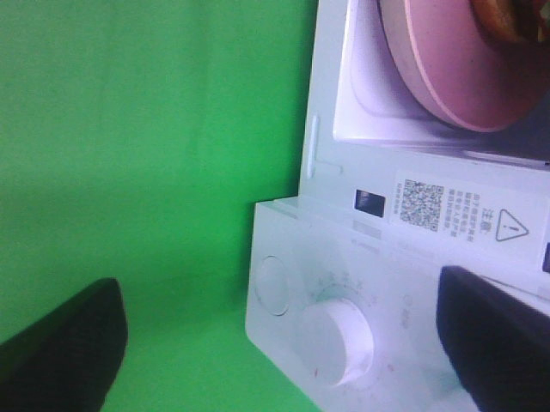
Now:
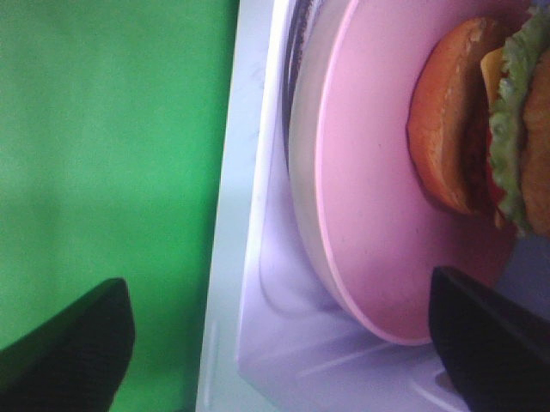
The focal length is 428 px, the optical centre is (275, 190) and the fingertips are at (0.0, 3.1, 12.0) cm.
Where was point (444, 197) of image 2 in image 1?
[496, 22]
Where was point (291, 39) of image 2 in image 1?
out of view
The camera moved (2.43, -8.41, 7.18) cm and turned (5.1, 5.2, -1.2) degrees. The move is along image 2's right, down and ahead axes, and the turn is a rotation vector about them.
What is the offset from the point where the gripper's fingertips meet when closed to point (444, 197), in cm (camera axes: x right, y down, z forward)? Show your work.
Same point in image 1: (496, 22)
Lens distortion: small
Corrected for the turn = (496, 22) rotated by (-5.1, -5.2, 1.2) degrees = (446, 74)
Shift in y = 74 - 197 = -123 px
Pixels from centre = 74 - 190 = -116 px
Depth = (focal length * move down - pixels from centre * move ahead) / shift = (428 * (-8.41) - (-116) * 7.18) / (-123) = (-3599.48 - (-832.88)) / (-123) = -2766.6 / (-123) = 22.5 cm
Right of the camera = (x - centre x) * depth / focal length = (444 - 275) * 22.5 / 428 = 8.9 cm
Down from the camera = (y - centre y) * depth / focal length = (197 - 190) * 22.5 / 428 = 0.4 cm
From the fingertips = (right, down, depth) - fingertips = (8.9, 0.4, 22.5) - (0.0, 3.1, 12.0) = (8.9, -2.7, 10.5) cm
Would closing now pinch that exact spot? no
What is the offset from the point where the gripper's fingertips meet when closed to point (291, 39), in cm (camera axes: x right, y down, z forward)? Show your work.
Same point in image 1: out of view, so can't triangulate
Depth by eye ≈ 17.7 cm
Right of the camera = (x - centre x) * depth / focal length = (291 - 275) * 17.7 / 428 = 0.7 cm
Down from the camera = (y - centre y) * depth / focal length = (39 - 190) * 17.7 / 428 = -6.2 cm
From the fingertips = (right, down, depth) - fingertips = (0.7, -6.2, 17.7) - (0.0, 3.1, 12.0) = (0.7, -9.3, 5.7) cm
Would closing now pinch that exact spot? no
